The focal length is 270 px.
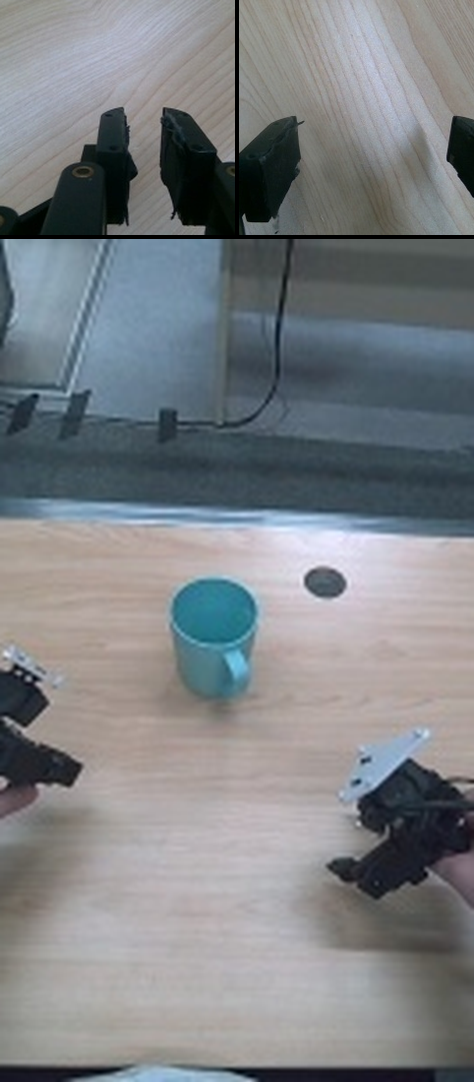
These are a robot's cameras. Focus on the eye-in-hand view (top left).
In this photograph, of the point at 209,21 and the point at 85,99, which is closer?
the point at 85,99

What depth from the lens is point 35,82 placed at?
0.146 meters

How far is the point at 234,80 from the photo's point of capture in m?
0.174

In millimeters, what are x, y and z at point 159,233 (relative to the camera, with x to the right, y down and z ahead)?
(24, 65, 148)

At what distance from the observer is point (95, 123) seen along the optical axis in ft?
0.491

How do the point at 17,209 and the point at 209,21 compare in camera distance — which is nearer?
the point at 17,209

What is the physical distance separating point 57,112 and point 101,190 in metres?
0.089

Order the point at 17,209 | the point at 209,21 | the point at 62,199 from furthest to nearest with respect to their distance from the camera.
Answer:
the point at 209,21
the point at 17,209
the point at 62,199

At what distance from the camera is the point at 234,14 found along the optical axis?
18.2 centimetres

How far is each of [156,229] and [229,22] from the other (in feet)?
0.461

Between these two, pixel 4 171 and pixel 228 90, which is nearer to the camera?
pixel 4 171

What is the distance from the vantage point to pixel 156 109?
0.159 meters

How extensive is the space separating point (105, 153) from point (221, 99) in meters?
0.119

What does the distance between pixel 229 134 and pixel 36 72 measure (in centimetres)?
12.2

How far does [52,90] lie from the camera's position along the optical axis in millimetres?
147

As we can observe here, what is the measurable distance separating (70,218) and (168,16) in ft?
0.487

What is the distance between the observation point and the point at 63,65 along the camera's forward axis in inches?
5.93

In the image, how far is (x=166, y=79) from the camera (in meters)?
0.163

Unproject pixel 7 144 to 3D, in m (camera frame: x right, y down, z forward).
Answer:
(-0.057, 0.014, 0.138)

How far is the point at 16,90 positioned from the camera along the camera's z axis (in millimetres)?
143

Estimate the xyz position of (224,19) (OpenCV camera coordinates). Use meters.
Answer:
(0.071, -0.065, 0.179)

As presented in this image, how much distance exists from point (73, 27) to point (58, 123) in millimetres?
57

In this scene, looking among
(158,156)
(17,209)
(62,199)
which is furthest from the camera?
(158,156)
